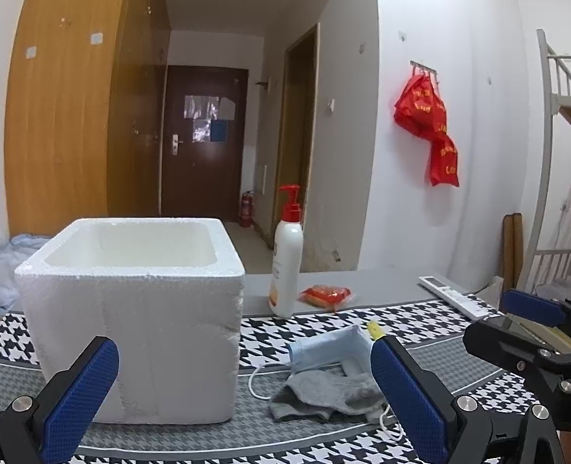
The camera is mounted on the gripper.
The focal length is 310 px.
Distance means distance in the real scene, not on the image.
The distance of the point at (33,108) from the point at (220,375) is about 60.0 inches.
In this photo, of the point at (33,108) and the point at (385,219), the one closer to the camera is the point at (33,108).
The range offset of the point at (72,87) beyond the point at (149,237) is 27.7 inches.
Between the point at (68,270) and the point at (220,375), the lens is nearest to the point at (68,270).
